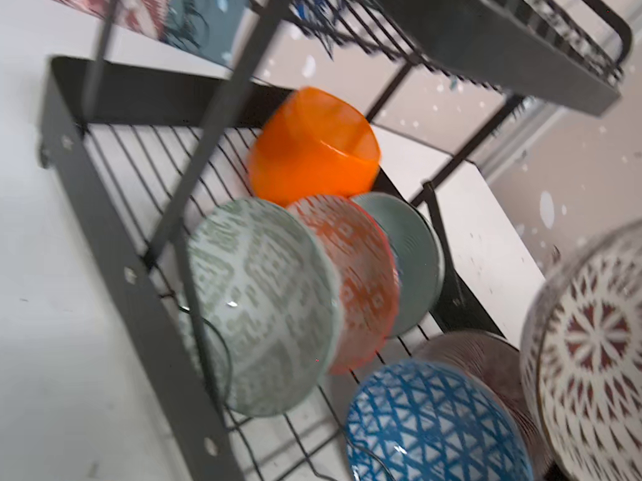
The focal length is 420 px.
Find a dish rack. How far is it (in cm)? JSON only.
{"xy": [146, 135], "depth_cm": 36.0}
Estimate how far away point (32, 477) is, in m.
0.20
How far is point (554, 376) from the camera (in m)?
0.20
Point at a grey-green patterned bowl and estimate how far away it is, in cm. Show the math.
Position in the image: (405, 227)
Edges: (387, 194), (423, 316)
Size in the image = √((423 − 387)² + (316 − 194)²) = 127 px
Physical size ≈ 9.0 cm
Distance = focal length × physical size / size in the image = 420 × 9.0 / 127 = 29.8 cm
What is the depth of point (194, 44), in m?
0.53
